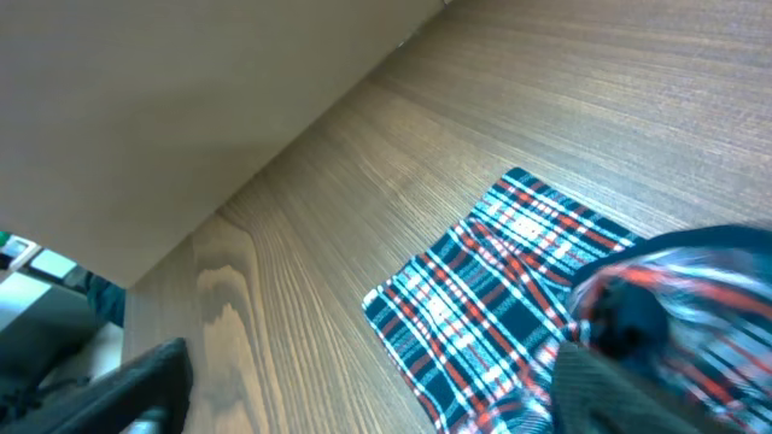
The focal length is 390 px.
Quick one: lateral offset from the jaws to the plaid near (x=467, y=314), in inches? right: 2 inches
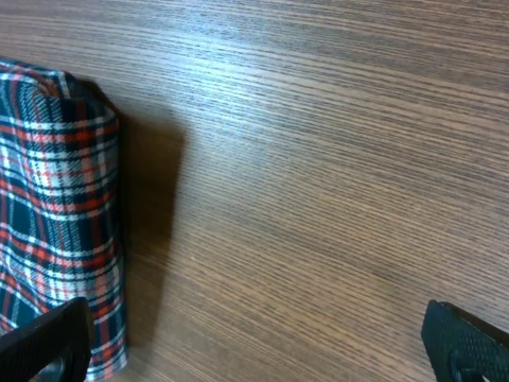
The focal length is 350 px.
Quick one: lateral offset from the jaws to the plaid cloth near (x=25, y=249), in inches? left: 6 inches
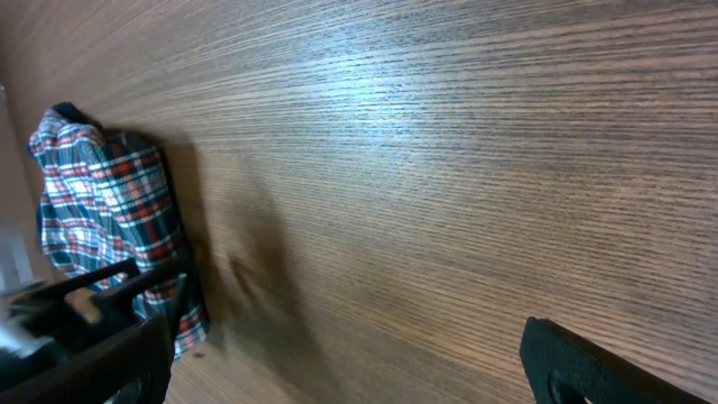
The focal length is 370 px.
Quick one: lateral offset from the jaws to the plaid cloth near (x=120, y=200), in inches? left: 7 inches
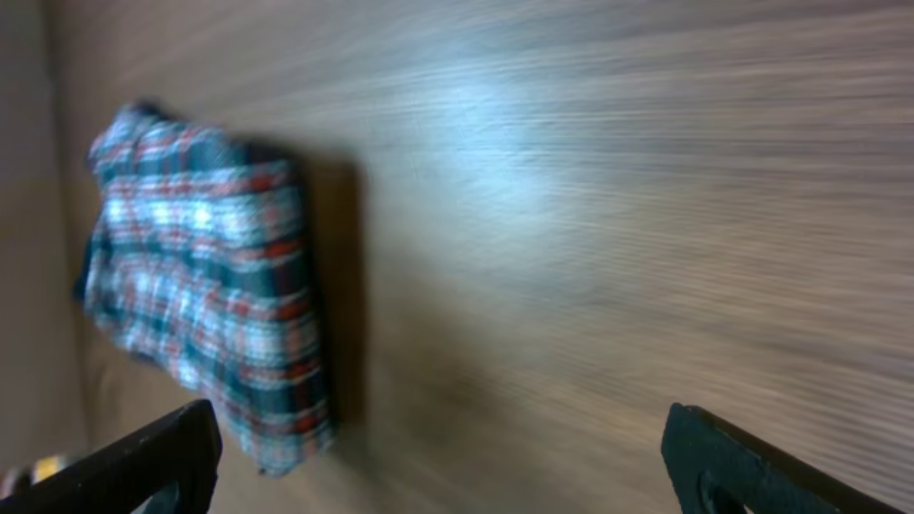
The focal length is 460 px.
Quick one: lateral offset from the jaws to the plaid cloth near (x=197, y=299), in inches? left: 8 inches
